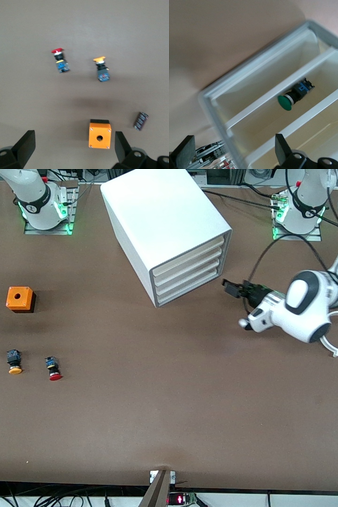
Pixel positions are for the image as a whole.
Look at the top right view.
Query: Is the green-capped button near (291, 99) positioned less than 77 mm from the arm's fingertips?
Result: nope
